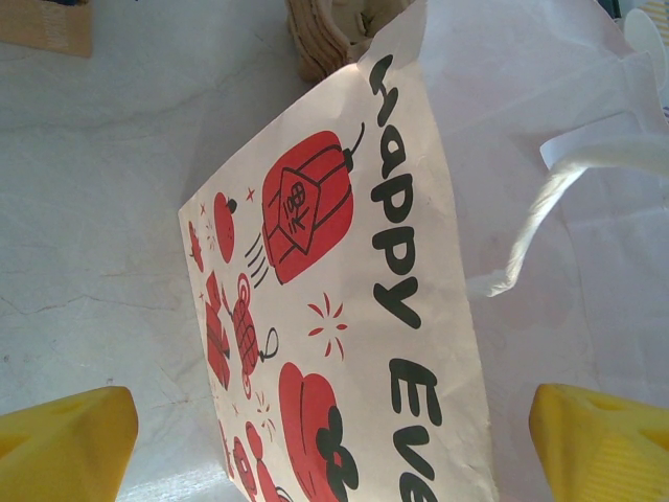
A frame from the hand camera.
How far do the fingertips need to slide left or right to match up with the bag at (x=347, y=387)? Right by 0.5 centimeters
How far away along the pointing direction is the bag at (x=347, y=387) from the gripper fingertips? 2.6 centimeters
